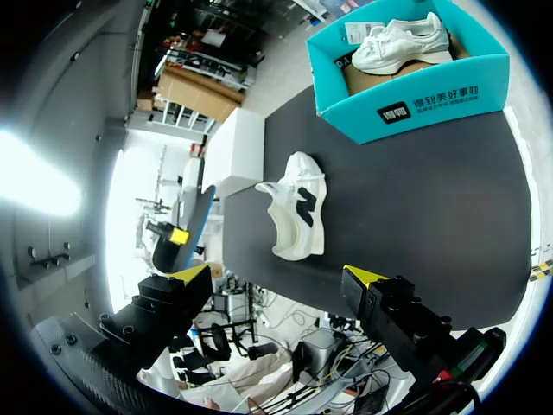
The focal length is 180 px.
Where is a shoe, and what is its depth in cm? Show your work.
Pixel: (297, 216)
Edge pixels: (269, 214), (324, 199)
Apparent size = sqrt((324 - 269)^2 + (214 - 199)^2) = 57 px
Actual size ≈ 14.4 cm
Depth = focal length * actual size / apparent size = 180 * 14.4 / 57 = 45.5 cm
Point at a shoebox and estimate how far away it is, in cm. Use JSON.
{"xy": [406, 100], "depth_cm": 20.8}
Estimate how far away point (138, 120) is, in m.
3.617
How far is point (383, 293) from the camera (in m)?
0.060
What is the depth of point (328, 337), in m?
0.936
